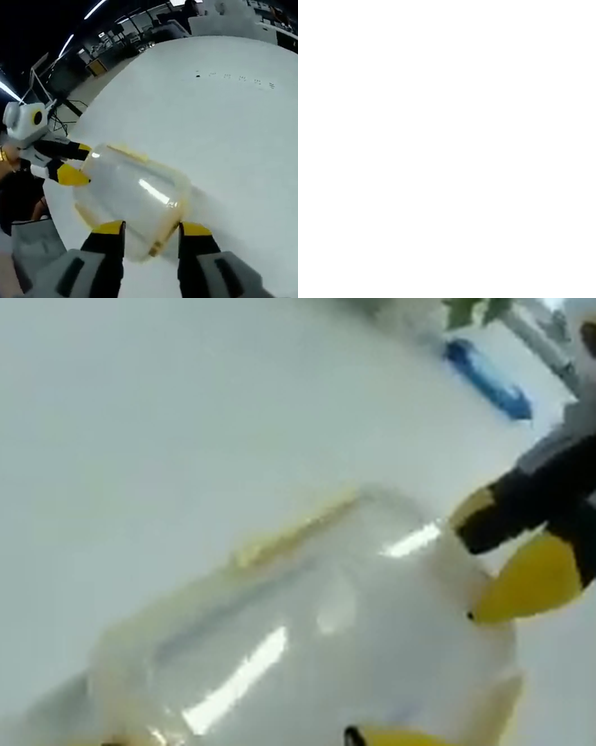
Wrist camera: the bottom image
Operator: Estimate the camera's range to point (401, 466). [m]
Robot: About 0.399 metres from the camera.
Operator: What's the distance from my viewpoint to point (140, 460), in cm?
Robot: About 24.7 centimetres.
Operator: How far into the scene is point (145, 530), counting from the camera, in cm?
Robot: Looks like 22.2 centimetres.
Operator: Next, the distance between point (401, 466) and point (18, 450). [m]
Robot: Approximately 0.297 metres.
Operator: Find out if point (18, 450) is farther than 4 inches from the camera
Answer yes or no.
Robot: yes
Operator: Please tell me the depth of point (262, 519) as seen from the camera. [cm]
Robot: Depth: 27.0 centimetres.
